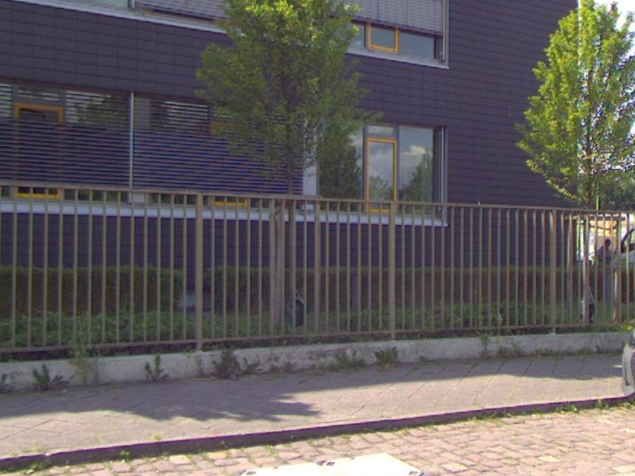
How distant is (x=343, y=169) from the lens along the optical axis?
29.5 m

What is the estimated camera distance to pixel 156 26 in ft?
57.6

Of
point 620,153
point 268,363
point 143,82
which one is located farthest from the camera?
point 143,82

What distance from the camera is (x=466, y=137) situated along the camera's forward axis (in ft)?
71.6

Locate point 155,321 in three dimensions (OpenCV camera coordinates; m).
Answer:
(-1.74, 0.87, 9.40)

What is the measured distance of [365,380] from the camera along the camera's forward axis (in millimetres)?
8567

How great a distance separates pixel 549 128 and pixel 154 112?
27.3 feet

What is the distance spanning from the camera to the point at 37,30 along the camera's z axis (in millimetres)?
16434

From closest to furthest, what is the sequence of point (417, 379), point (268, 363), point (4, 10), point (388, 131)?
point (417, 379) < point (268, 363) < point (4, 10) < point (388, 131)

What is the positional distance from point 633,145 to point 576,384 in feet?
20.3

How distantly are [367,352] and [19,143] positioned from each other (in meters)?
9.35

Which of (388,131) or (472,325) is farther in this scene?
(388,131)

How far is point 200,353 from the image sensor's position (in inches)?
363

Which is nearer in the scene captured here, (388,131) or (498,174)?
(388,131)

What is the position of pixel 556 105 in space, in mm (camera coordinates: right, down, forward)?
(3876, -2050, 13708)

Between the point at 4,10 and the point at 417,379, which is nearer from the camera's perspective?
the point at 417,379

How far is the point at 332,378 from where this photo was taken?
8.61 metres

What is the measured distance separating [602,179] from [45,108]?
12380 millimetres

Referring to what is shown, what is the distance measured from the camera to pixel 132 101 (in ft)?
58.1

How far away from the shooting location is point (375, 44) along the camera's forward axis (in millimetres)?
20686

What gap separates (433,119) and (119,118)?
8.07m

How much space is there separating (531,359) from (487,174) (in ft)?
40.9

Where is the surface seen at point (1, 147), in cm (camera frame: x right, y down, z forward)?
(-588, -162, 1631)
